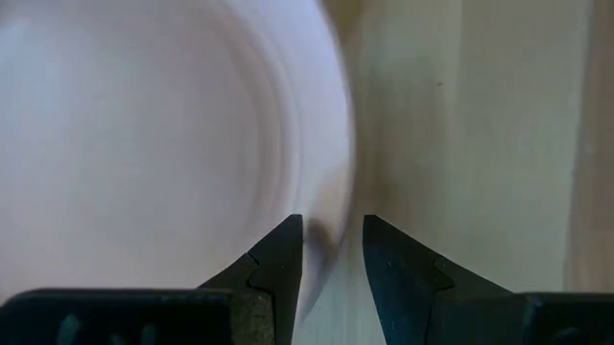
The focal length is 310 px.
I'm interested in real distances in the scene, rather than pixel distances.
Between point (x=575, y=287) and point (x=215, y=264), what's the distance? Answer in a sentence.
The direct distance between point (x=575, y=287) and point (x=215, y=264) works out to 0.138 m.
Checking: how far is point (x=136, y=179) from my camera right now? Tell me briefly.
Judging by eye, point (x=136, y=179) is 0.125 m from the camera.
Are the camera and point (x=215, y=264) separated by more than 0.25 m? (yes/no)
no
need distance point (x=310, y=48) to point (x=242, y=183)
Answer in a sentence.
The segment joining point (x=310, y=48) and point (x=242, y=183) has a length of 0.056 m.
